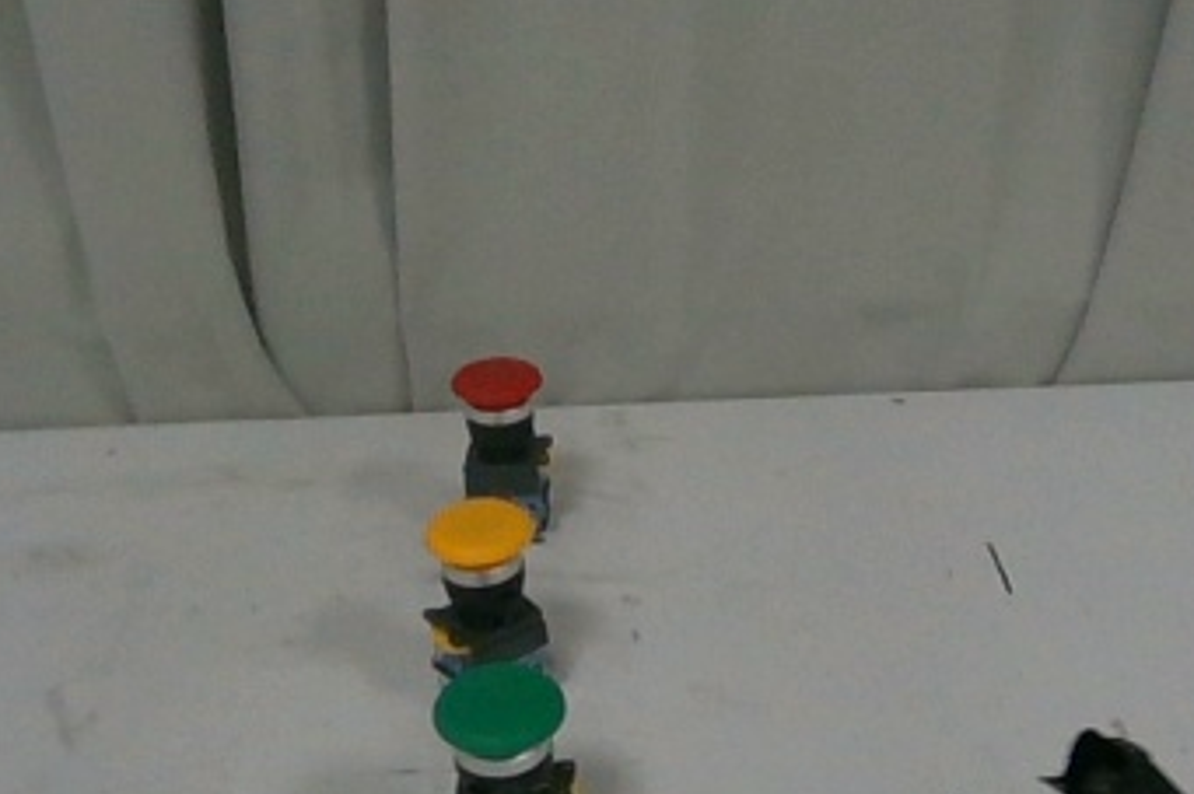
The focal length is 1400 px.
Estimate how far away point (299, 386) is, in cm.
70.8
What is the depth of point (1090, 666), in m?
0.532
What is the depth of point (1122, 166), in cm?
65.2
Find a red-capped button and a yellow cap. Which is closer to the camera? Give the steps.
Red-capped button: pixel (495, 386), depth ≈ 58.3 cm
Yellow cap: pixel (477, 536), depth ≈ 48.3 cm
Compare the depths: 48.3 < 58.3
Answer: yellow cap
